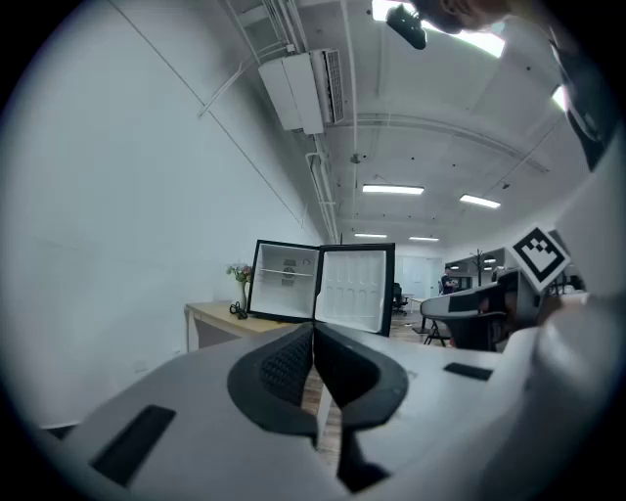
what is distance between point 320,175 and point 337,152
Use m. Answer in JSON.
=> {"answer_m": 0.88}
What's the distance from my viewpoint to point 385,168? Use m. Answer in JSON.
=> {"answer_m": 3.10}
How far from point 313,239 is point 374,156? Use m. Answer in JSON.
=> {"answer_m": 2.62}
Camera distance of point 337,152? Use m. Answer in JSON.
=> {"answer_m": 2.80}
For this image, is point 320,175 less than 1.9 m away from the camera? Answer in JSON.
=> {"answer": false}
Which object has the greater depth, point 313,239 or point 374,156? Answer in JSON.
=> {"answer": "point 313,239"}
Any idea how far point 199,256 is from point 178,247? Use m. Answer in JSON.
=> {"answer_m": 0.18}
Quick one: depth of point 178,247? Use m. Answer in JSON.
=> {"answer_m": 0.78}
